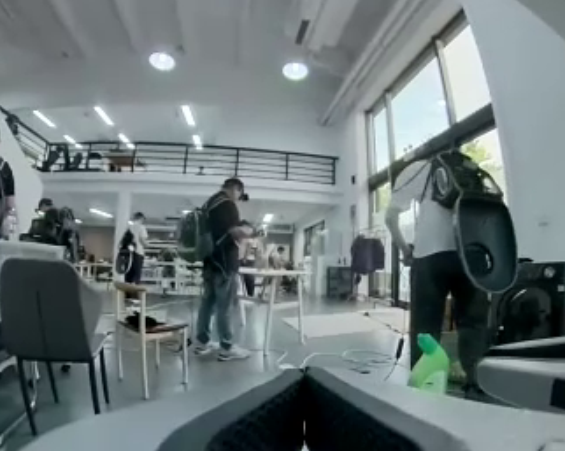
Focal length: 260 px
By what amount is the spot at (290, 130) deeper than the spot at (350, 299)?
Answer: 4.5 ft
At what distance from the camera does the spot at (546, 283) appear?
Answer: 3.8 ft
Which sits further from the lens, the spot at (218, 64) or the spot at (343, 362)?
Answer: the spot at (218, 64)
